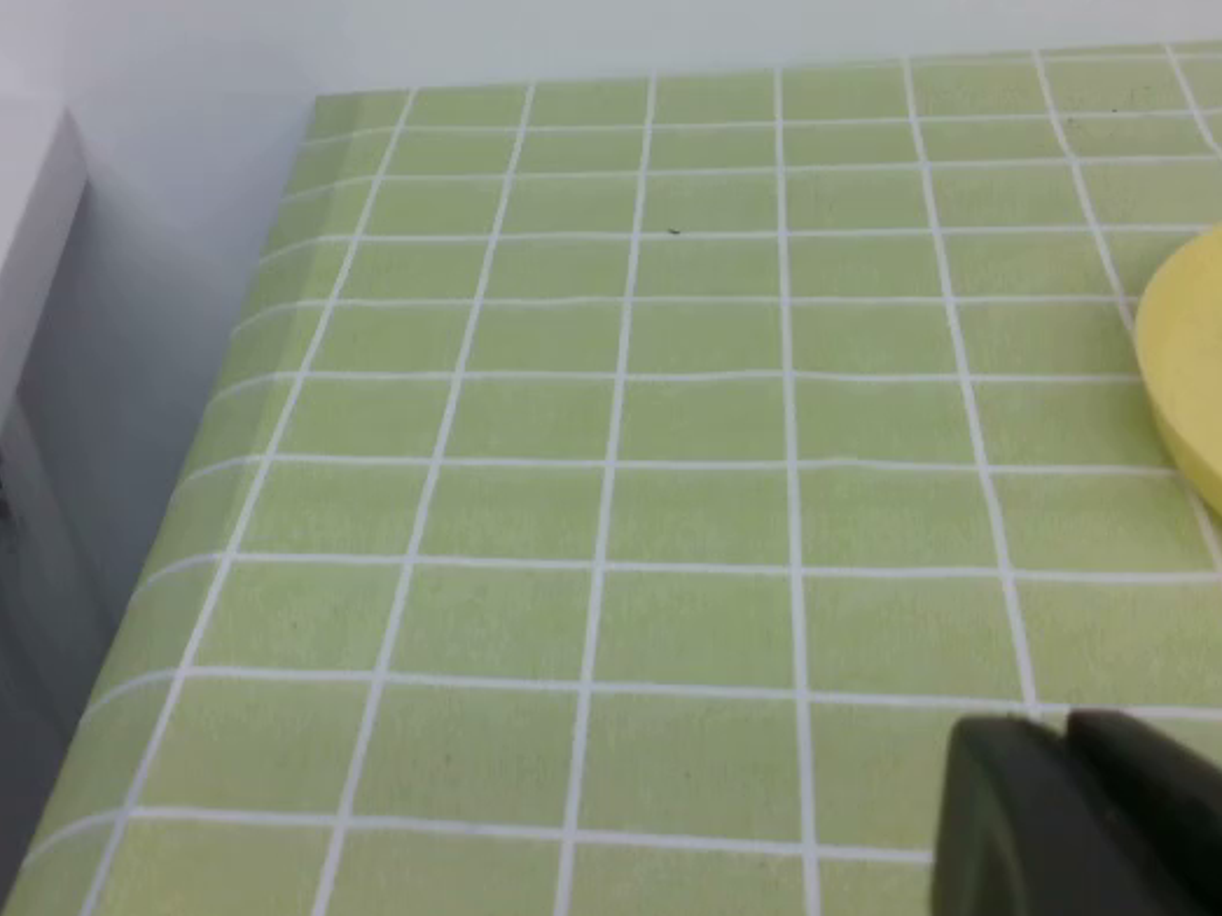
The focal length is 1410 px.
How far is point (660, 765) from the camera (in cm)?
32.0
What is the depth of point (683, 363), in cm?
43.6
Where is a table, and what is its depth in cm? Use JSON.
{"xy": [524, 580], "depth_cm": 37.0}
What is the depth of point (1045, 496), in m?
0.375
